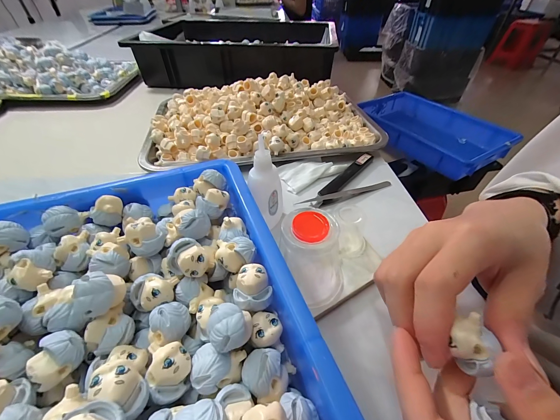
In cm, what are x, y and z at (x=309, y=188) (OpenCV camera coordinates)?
(3.7, -2.7, 31.5)

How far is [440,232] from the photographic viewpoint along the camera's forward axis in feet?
0.502

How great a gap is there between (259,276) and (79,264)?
14.0 centimetres

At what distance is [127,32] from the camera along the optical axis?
3.606ft

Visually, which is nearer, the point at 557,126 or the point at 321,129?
the point at 557,126

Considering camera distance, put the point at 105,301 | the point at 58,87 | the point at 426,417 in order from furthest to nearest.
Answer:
the point at 58,87, the point at 105,301, the point at 426,417

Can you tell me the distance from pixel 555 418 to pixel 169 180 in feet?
0.895

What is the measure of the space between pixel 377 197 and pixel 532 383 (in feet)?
0.712

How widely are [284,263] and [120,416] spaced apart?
105mm

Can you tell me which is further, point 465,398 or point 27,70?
point 27,70

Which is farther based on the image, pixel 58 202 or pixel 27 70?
pixel 27 70

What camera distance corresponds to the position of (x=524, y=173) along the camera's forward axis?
27.7 centimetres

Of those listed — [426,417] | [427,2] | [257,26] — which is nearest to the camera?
[426,417]

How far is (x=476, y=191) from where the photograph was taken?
69.4 cm

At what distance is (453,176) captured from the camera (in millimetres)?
587

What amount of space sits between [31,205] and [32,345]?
11.0 centimetres

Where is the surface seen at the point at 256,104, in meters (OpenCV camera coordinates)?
(-0.036, -0.163, 0.391)

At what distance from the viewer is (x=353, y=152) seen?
1.151 ft

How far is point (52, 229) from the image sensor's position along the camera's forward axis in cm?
19.6

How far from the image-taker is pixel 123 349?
13.8 cm

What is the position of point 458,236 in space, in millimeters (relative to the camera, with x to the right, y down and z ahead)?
(99, 14, 140)

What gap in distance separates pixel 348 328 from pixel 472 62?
9.195ft

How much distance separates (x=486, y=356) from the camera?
11.8cm
